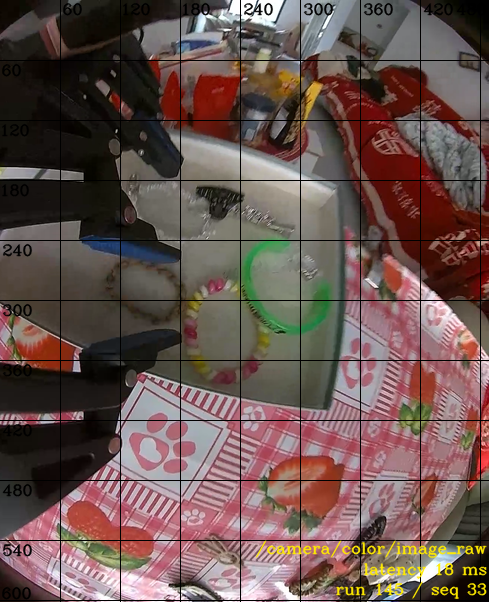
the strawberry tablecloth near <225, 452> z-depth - 13.7 centimetres.
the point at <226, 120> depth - 45.5 centimetres.
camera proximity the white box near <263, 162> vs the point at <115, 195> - The point at <115, 195>.
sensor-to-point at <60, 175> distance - 16.9 centimetres.
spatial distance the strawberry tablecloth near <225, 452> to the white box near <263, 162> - 25.4 centimetres.
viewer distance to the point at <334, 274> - 17.4 centimetres.
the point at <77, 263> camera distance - 15.4 centimetres.
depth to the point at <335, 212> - 19.8 centimetres.
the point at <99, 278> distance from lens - 15.5 centimetres.
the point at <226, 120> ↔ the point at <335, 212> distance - 45.2 centimetres.
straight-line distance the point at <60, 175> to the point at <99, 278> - 14.0 centimetres.
